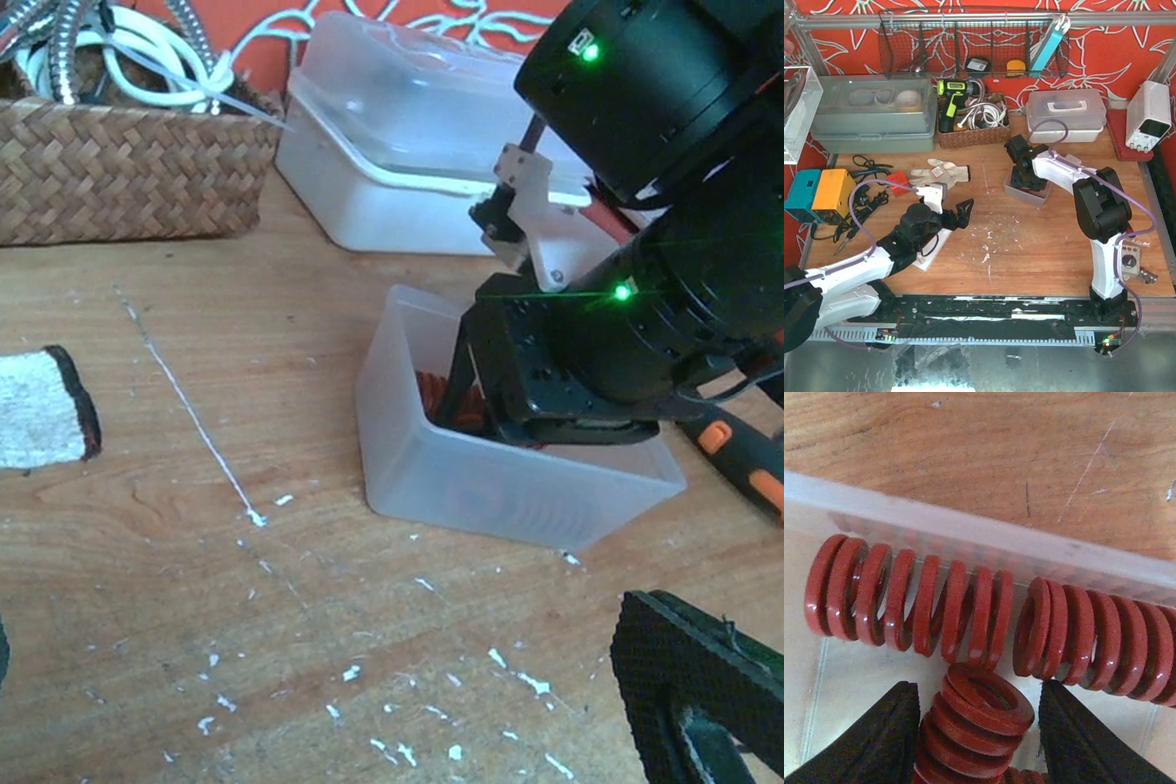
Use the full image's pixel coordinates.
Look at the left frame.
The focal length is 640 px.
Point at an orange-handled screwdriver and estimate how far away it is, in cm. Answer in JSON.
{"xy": [750, 466], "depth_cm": 43.7}
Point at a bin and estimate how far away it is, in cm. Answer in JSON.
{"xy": [505, 482], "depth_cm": 29.3}
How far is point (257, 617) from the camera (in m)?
0.26
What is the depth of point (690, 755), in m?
0.08
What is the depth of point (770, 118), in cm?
18.8
